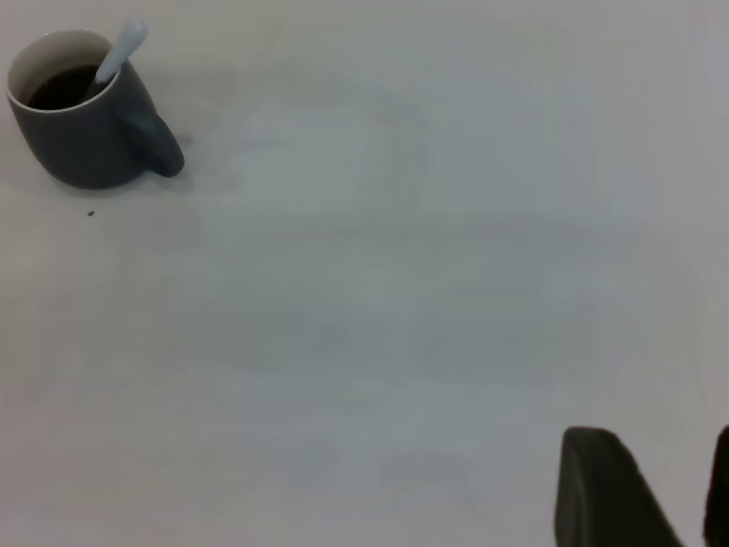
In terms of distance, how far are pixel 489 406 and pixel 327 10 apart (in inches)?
15.14

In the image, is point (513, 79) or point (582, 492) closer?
point (582, 492)

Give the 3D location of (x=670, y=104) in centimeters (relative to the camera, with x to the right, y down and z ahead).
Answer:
(24.9, -13.8, 61.6)

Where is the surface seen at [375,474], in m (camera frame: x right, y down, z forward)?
(0.007, 0.126, 0.472)

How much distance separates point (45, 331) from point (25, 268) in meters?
0.056

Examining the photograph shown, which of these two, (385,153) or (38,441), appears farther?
(385,153)

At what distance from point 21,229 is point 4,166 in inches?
2.49

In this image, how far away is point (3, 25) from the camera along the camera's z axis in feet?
2.173

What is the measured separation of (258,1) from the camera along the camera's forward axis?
67.6 centimetres

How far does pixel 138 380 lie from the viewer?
50.3 cm

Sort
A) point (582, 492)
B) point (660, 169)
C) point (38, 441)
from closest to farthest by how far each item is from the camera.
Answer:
point (582, 492) → point (38, 441) → point (660, 169)

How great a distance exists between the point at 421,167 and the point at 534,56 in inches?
6.05

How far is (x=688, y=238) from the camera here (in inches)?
21.83

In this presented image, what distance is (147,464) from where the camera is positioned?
476 mm

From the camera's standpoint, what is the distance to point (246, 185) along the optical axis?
22.81 inches

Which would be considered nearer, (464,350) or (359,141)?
(464,350)

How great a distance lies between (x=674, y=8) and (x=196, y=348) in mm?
507

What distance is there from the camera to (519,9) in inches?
26.37

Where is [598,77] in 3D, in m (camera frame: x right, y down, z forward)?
(0.196, -0.164, 0.631)

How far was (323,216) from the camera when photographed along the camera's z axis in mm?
565

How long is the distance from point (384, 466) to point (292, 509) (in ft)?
0.204

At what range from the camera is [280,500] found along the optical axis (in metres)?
0.464

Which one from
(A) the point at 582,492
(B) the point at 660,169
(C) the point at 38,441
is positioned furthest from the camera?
(B) the point at 660,169
